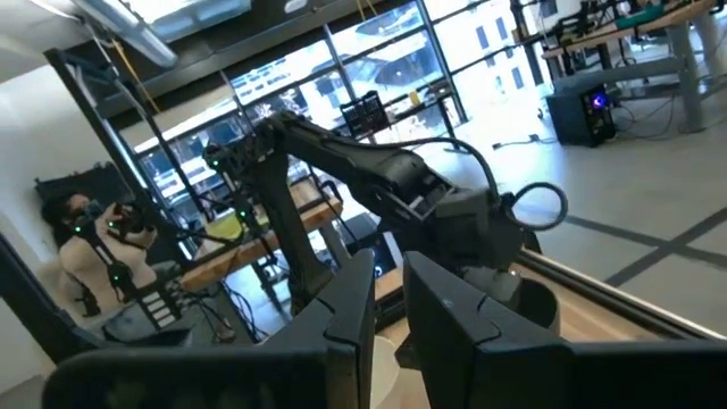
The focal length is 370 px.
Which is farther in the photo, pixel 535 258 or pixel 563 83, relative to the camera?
pixel 563 83

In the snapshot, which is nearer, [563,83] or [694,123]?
[694,123]

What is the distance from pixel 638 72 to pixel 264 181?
3.372 metres

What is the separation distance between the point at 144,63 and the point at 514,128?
14.505 ft

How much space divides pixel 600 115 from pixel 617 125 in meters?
0.298

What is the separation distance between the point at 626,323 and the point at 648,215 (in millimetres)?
1986

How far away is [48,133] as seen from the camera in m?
3.630

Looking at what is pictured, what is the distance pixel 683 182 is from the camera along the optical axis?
215.5 centimetres

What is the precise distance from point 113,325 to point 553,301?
2044 millimetres

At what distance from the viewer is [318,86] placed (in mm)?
4552

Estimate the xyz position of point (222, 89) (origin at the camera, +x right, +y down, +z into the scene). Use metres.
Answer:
(-1.718, -1.410, 4.532)

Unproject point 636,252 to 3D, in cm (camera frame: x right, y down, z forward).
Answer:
(134.8, 23.9, 180.0)

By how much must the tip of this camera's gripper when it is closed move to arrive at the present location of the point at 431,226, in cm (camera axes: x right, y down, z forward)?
(6.1, 0.5, 27.5)

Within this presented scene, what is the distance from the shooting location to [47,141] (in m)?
3.613

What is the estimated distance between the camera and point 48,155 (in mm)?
3607

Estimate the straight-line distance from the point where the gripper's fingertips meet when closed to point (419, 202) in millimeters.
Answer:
290

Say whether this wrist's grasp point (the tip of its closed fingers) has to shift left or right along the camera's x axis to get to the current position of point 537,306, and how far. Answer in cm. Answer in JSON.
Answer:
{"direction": "right", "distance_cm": 22.5}

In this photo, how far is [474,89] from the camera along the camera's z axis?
4629mm

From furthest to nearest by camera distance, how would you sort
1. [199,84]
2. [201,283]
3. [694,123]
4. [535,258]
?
[199,84] → [694,123] → [201,283] → [535,258]

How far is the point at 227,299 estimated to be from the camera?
172.8 centimetres

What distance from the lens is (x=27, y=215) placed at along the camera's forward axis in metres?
3.383

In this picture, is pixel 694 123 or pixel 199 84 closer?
pixel 694 123

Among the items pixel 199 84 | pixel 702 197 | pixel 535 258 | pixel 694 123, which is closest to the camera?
pixel 535 258

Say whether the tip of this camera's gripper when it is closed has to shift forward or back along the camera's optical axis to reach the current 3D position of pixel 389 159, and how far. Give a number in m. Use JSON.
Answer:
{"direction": "forward", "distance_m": 0.300}

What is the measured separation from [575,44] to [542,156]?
0.987 metres

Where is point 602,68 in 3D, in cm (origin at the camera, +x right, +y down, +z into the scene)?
(216.8, -121.9, 330.5)

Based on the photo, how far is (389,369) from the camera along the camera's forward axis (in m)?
0.491
